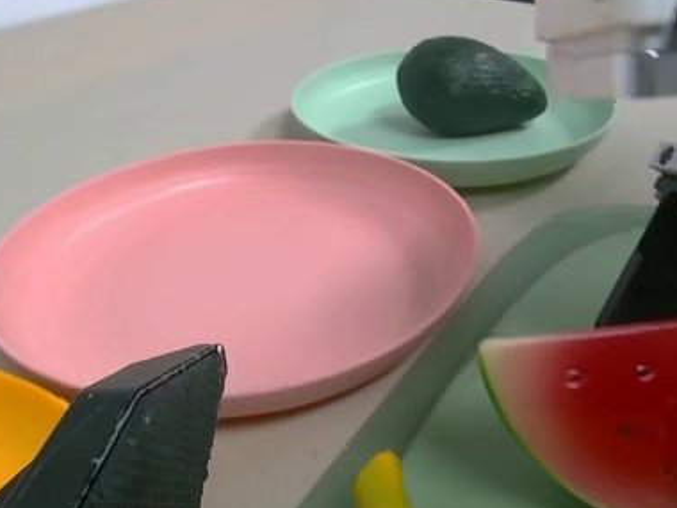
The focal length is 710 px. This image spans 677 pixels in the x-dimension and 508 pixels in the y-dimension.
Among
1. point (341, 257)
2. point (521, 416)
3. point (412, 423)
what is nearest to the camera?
point (521, 416)

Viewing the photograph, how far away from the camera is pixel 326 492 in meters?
0.200

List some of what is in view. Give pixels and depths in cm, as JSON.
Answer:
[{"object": "small dark green toy avocado", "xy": [471, 82], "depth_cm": 37.9}]

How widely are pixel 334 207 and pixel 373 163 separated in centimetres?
2.8

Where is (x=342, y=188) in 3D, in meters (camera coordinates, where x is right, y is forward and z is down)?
(0.003, 0.343, -0.031)

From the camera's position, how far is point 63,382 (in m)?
0.223

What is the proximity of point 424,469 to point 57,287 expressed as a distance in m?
0.171

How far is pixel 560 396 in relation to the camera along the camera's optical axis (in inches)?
6.62

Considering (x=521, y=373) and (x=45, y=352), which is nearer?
(x=521, y=373)

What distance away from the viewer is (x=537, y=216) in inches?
13.00

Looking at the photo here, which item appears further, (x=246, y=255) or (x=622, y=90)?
(x=246, y=255)

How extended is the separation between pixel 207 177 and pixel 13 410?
0.183 metres

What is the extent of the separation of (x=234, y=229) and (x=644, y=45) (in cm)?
22.9

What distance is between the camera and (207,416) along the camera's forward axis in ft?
0.316

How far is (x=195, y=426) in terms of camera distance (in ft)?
0.297

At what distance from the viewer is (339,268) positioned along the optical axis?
301 mm

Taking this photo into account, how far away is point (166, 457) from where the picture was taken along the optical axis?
80 millimetres

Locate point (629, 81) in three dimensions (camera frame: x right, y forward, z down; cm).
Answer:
(5.8, 13.8, -3.5)
